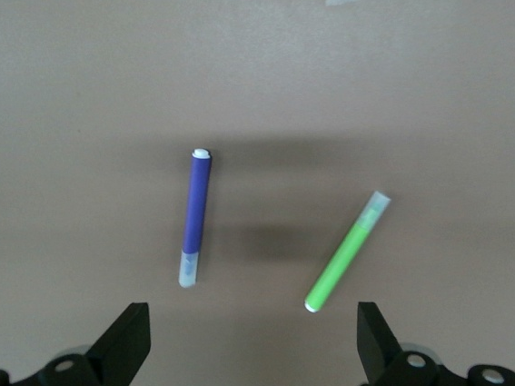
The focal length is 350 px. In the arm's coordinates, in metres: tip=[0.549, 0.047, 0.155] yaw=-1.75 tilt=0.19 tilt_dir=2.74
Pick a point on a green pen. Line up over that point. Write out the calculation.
Green pen: at (352, 242)
Going straight down, the gripper lands at: (271, 197)
Offset right in the picture ≈ 0.074 m
Offset up in the picture ≈ -0.042 m
Picture right, in the arm's axes = (cos(yaw), sin(yaw)) = (cos(-1.75), sin(-1.75)) = (-0.178, -0.984)
Picture up, in the arm's axes = (-sin(yaw), cos(yaw)) = (0.984, -0.178)
Move = offset right × picture right + offset up × picture up = 0.074 × (-0.178, -0.984) + (-0.042) × (0.984, -0.178) = (-0.054, -0.065) m
New position = tip + move = (0.549, 0.047) + (-0.054, -0.065) = (0.495, -0.018) m
Length of the move = √((-0.054)² + (-0.065)²) = 0.085 m
Lined up before moving (within 0.02 m)? 0.085 ≥ 0.02, so no
